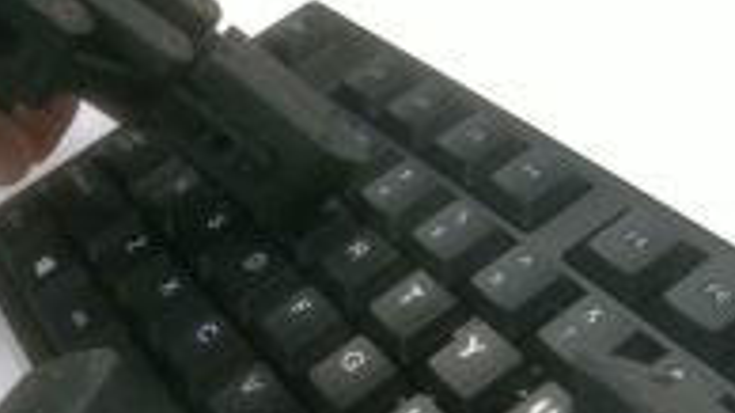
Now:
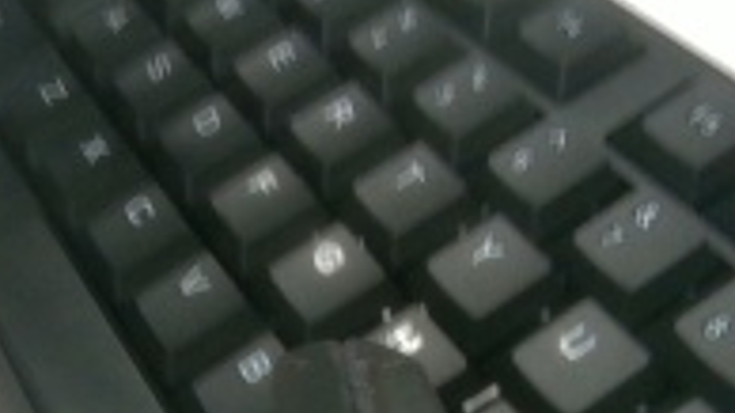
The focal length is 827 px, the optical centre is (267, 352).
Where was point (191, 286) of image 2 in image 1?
[252, 386]
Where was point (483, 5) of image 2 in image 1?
[463, 157]
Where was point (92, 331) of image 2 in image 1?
out of view
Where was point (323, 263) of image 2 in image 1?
[348, 362]
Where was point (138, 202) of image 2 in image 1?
[205, 326]
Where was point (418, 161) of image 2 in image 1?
[418, 281]
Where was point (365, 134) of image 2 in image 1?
[377, 262]
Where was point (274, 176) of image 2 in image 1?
[308, 298]
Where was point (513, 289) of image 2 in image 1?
[494, 375]
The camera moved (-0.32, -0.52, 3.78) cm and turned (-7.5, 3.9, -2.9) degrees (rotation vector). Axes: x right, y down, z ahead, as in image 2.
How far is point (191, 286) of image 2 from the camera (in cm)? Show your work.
In image 1: (252, 386)
Lens distortion: small
Without the rotation = (252, 386) rotated by (7.5, -3.9, 2.9) degrees = (196, 275)
Parallax in y = 275 - 286 = -11 px
Pixels from centre = 275 - 352 = -77 px
Depth = (focal length × move down - pixels from centre × move ahead) / parallax = (827 × (-0.52) - (-77) × 3.78) / (-11) = (-430.04 - (-291.06)) / (-11) = -138.98 / (-11) = 12.6 cm
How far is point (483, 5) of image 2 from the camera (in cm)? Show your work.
In image 1: (463, 157)
Lens distortion: small
Without the rotation = (463, 157) rotated by (7.5, -3.9, 2.9) degrees = (423, 51)
Parallax in x = 423 - 483 = -60 px
Pixels from centre = 423 - 267 = 156 px
Depth = (focal length × move right - pixels from centre × move ahead) / parallax = (827 × (-0.32) - 156 × 3.78) / (-60) = (-264.64 - 589.68) / (-60) = -854.32 / (-60) = 14.2 cm
